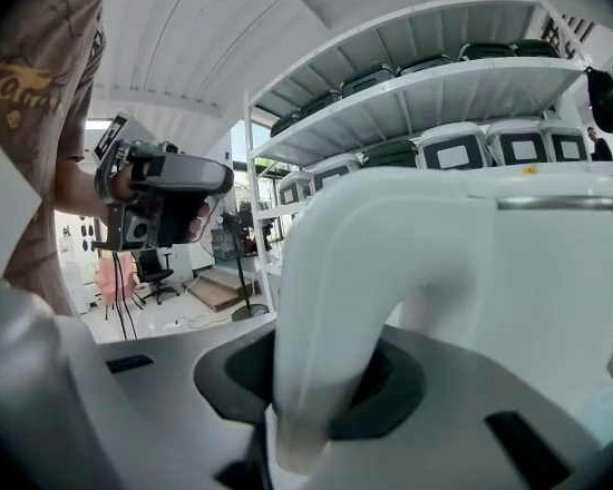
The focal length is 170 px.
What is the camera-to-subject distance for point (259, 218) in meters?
1.118

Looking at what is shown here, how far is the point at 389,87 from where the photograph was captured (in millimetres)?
458

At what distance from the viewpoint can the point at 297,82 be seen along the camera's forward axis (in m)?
0.862

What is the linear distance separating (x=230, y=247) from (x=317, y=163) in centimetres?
305.6

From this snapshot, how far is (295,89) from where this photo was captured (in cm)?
92.8

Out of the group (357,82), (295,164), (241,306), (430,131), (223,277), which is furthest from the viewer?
(223,277)

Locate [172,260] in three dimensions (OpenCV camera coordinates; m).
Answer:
(-2.628, 0.333, 2.854)

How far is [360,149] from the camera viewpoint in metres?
1.185

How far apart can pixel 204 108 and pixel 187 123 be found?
49.4 cm

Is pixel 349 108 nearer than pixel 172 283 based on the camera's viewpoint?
Yes

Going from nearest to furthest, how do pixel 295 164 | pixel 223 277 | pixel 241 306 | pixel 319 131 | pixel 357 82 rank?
pixel 357 82
pixel 319 131
pixel 295 164
pixel 241 306
pixel 223 277

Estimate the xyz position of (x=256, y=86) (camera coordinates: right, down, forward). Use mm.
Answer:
(-711, -2123, 1685)

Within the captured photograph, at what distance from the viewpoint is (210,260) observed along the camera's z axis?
3532mm

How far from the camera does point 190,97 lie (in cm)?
165.4

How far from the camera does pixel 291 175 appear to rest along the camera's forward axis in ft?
3.639

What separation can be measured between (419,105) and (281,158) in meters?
0.995

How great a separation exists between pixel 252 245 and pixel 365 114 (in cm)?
382.3

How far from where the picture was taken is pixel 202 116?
1985 millimetres

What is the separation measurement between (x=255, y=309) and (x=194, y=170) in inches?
76.58

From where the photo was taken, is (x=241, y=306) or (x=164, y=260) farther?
(x=164, y=260)

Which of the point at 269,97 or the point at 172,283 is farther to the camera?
the point at 172,283

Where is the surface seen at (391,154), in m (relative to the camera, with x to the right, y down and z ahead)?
(0.411, -0.437, 0.687)

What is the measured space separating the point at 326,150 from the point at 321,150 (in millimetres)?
41
